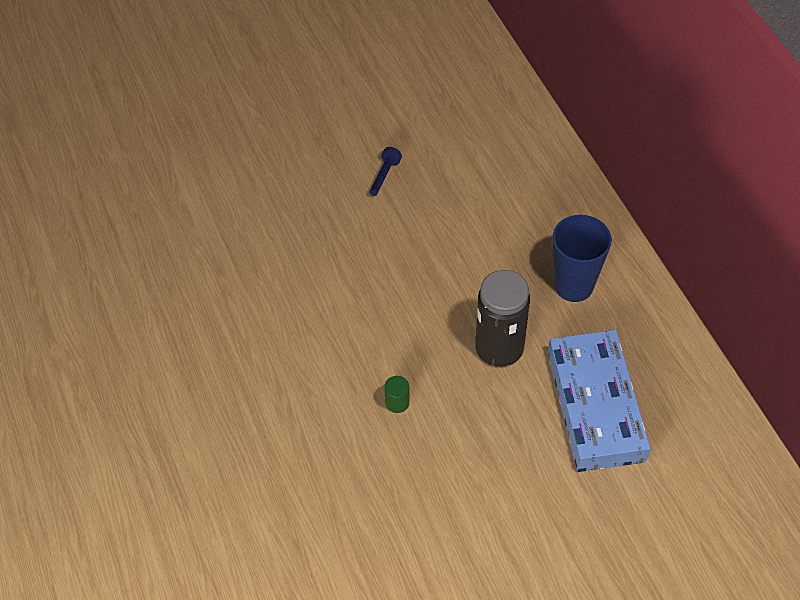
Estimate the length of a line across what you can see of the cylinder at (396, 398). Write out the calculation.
Physical span ~ 4.7 cm
Opposite edges: (395, 376), (398, 412)
Span in pixels = sqrt((398 - 395)**2 + (412 - 376)**2) = 36 px
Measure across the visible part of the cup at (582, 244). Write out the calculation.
Physical span ~ 11.7 cm
Opposite edges: (582, 215), (582, 300)
Span in pixels = 300 - 215 = 85 px
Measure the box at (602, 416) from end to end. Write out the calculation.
Physical span ~ 17.9 cm
Opposite edges: (582, 334), (615, 466)
Span in pixels = sqrt((615 - 582)**2 + (466 - 334)**2) = 136 px
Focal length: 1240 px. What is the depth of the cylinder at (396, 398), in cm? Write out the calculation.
Distance = focal length * physical span / span in pixels = 1240 * 4.7 / 36 = 161.9 cm
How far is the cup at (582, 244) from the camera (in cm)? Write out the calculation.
Distance = focal length * physical span / span in pixels = 1240 * 11.7 / 85 = 170.7 cm
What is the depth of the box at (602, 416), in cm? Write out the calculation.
Distance = focal length * physical span / span in pixels = 1240 * 17.9 / 136 = 163.2 cm
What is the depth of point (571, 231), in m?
1.634
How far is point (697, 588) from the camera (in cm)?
144.7
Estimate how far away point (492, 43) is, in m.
1.941
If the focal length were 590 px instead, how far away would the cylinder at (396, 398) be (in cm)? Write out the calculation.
Distance = focal length * physical span / span in pixels = 590 * 4.7 / 36 = 77.0 cm
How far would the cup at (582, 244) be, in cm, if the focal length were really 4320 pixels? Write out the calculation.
Distance = focal length * physical span / span in pixels = 4320 * 11.7 / 85 = 594.6 cm
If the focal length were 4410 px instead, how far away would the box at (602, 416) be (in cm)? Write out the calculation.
Distance = focal length * physical span / span in pixels = 4410 * 17.9 / 136 = 580.4 cm
